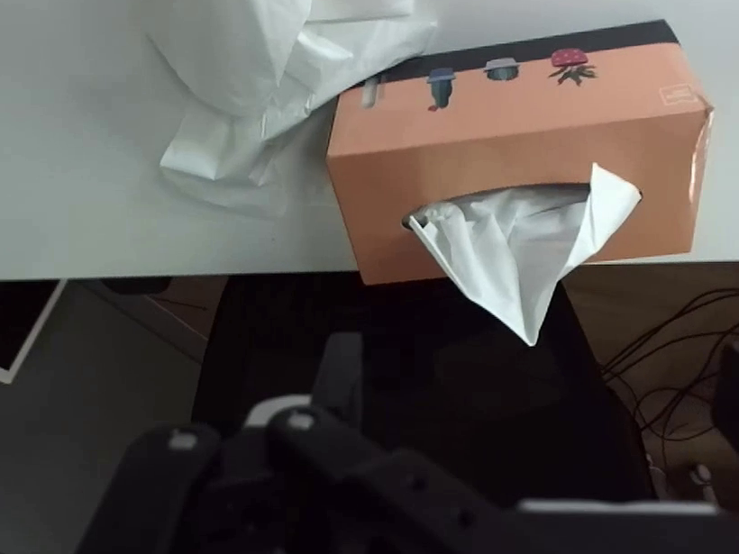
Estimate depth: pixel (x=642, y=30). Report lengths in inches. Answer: 17.9 in.
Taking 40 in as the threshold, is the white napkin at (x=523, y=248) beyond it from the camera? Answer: No.
